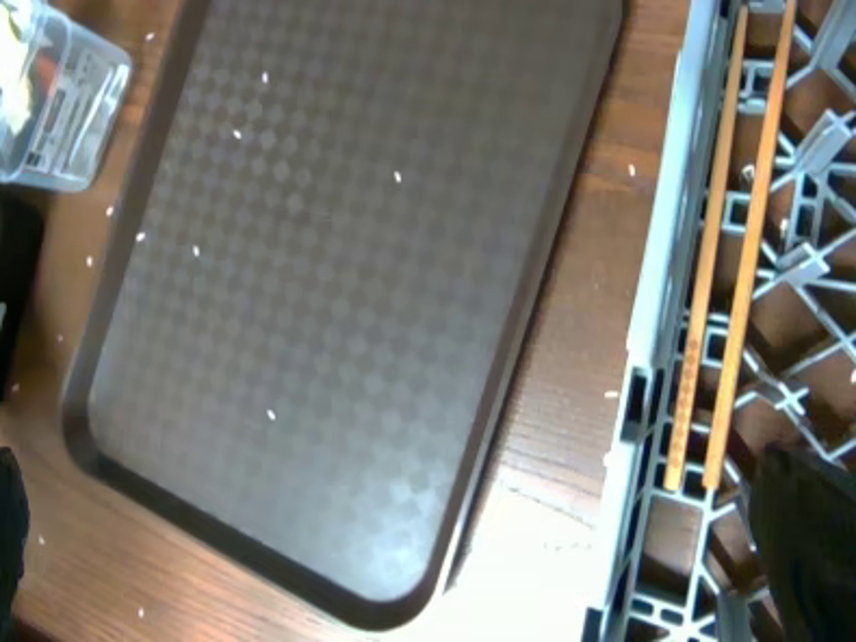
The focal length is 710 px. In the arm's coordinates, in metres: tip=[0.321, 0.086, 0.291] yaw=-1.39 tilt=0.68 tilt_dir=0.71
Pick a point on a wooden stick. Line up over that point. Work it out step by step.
Wooden stick: at (744, 285)
Going straight down, the gripper lands at: (614, 394)
Gap right in the image ~ 0.063 m
Gap up in the image ~ 0.052 m
Image right, in the arm's axes = (cos(yaw), sin(yaw)) = (cos(-1.39), sin(-1.39)) = (0.180, -0.984)
Image up, in the arm's axes = (-sin(yaw), cos(yaw)) = (0.984, 0.180)
Move = gap right * image right + gap up * image up = 0.063 * (0.180, -0.984) + 0.052 * (0.984, 0.180) = (0.063, -0.053) m
Target = tip + move = (0.321, 0.086) + (0.063, -0.053) = (0.384, 0.033) m
Length of the move = sqrt(0.063**2 + (-0.053)**2) = 0.082 m
Lined up to begin with (within 0.02 m)? 0.082 >= 0.02, so no
